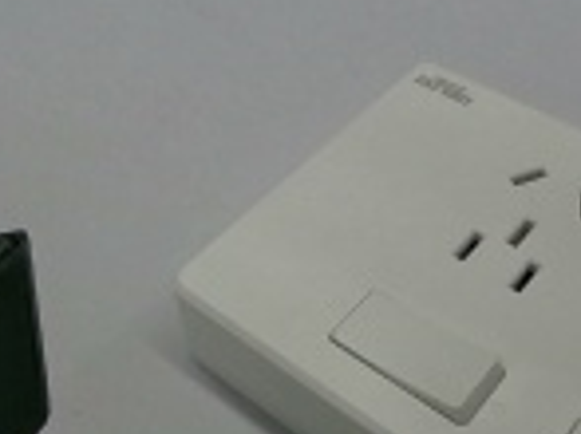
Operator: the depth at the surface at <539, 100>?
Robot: approx. 22.7 cm
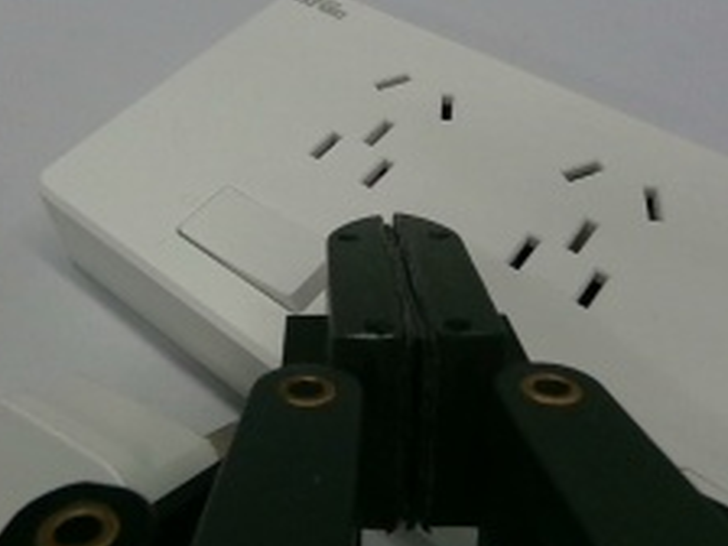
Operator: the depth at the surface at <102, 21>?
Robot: approx. 20.4 cm
